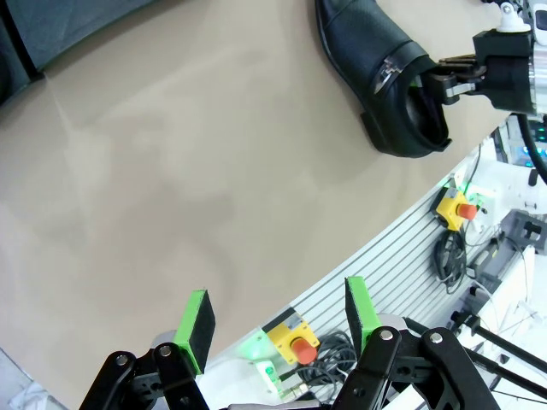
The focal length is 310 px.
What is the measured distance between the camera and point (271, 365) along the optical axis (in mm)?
575

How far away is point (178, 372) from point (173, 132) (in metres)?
0.275

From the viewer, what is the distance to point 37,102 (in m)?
0.242

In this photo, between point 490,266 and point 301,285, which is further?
point 490,266

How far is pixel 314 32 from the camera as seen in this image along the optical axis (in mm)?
348

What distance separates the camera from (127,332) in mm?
332

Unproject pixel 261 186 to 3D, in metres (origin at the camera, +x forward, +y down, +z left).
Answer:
(0.365, -0.028, 0.016)

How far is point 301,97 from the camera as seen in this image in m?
0.362

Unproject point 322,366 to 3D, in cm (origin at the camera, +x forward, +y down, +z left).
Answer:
(64.3, 35.7, -10.9)

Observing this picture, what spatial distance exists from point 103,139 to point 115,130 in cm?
1.6

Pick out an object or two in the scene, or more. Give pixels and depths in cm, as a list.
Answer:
- red button (305,351): 51.5 cm

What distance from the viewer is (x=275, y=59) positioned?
338mm

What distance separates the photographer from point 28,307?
0.273 m

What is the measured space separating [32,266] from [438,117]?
0.508 meters

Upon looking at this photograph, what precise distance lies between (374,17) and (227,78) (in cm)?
19.2

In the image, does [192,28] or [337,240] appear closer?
[192,28]

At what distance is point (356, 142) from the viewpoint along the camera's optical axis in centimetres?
40.7

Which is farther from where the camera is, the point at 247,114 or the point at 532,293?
the point at 532,293
